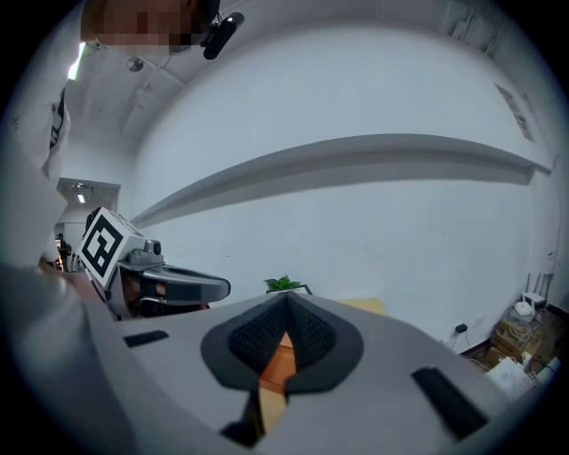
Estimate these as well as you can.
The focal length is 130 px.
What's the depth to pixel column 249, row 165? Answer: It's 26.3 in away.
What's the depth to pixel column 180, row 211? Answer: It's 42.1 in away.
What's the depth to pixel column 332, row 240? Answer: It's 25.6 in away.
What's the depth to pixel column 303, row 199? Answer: It's 27.2 in away.
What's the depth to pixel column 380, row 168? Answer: It's 22.0 in away.
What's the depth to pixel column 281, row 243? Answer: It's 29.1 in away.
